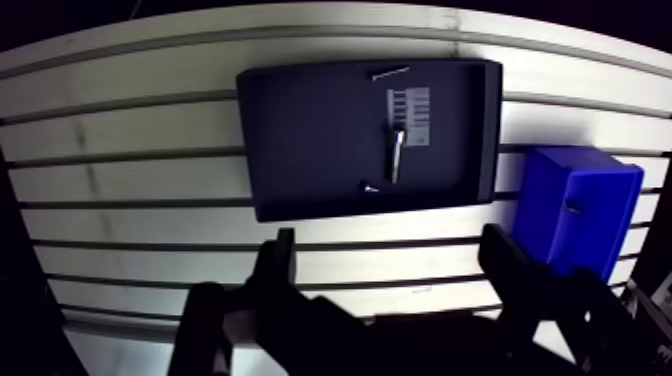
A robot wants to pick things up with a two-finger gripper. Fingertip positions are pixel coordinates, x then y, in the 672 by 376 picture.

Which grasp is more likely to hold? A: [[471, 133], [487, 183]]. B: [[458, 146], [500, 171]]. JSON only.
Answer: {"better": "B", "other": "too_narrow"}

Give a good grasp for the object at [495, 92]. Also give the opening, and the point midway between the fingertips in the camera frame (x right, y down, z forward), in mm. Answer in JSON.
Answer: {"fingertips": [[374, 178], [379, 226]], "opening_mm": 47, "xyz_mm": [49, 10, 336]}

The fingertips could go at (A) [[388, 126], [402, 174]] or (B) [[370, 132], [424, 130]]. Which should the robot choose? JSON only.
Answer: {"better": "B", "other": "slips"}

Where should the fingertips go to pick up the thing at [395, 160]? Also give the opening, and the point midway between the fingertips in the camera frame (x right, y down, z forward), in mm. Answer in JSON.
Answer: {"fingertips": [[369, 148], [421, 153]], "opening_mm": 46, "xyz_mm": [63, -35, 320]}

